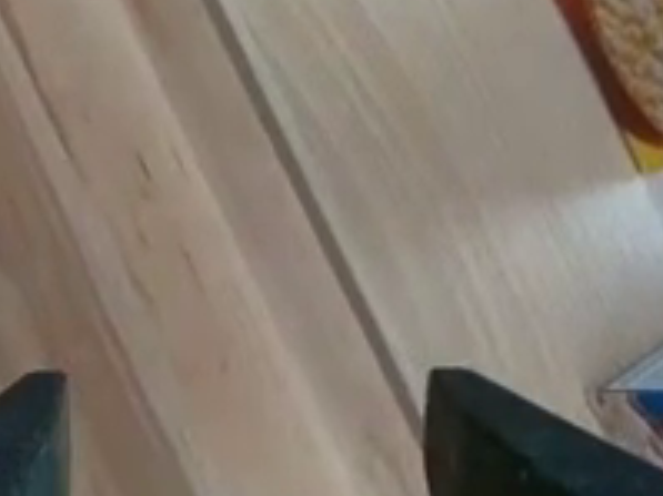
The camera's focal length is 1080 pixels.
Can you see whether the spot at (x=34, y=461) or the spot at (x=308, y=98) is farther from the camera?
A: the spot at (x=34, y=461) B: the spot at (x=308, y=98)
B
Which one's nearer, the spot at (x=294, y=447) or the spot at (x=348, y=71)?
A: the spot at (x=348, y=71) B: the spot at (x=294, y=447)
A
At what distance from the camera does the spot at (x=554, y=394) appear?
A: 30.2 centimetres B: 46.4 centimetres
A
Estimate depth: the spot at (x=374, y=238).
A: 62.2 centimetres B: 13.6 centimetres C: 29.1 centimetres
C
How far from the camera would you say the spot at (x=578, y=71) is?
A: 31.7 centimetres B: 17.6 centimetres C: 9.7 centimetres
A
